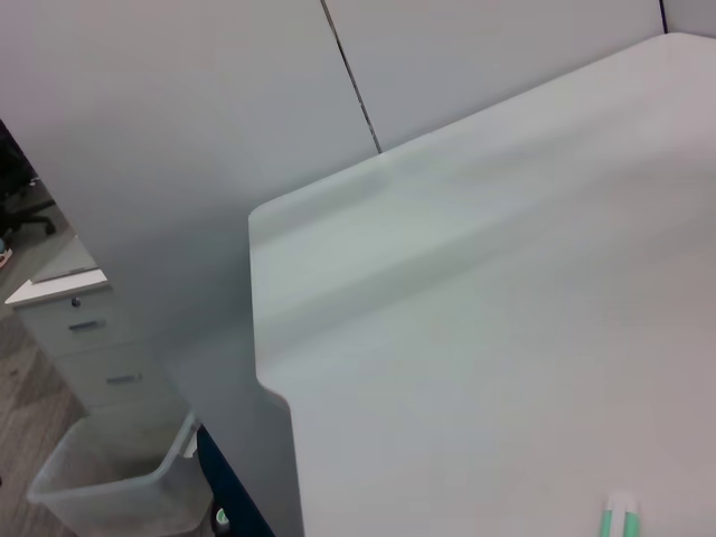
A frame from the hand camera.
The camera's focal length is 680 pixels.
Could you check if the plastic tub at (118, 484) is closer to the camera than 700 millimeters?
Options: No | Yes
No

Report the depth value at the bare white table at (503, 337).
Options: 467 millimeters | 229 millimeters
467 millimeters

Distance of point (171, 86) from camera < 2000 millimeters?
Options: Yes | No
Yes

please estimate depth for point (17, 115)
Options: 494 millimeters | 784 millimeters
784 millimeters

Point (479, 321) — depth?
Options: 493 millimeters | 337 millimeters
493 millimeters

